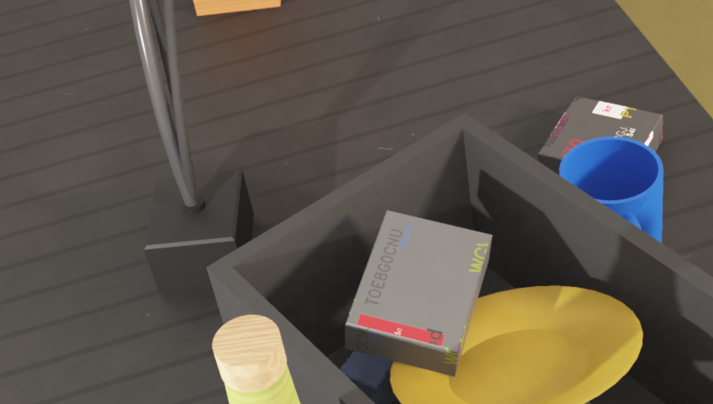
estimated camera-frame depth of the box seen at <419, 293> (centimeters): 74
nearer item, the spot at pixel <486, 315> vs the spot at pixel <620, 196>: spot at pixel <486, 315>
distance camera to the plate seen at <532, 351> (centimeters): 74
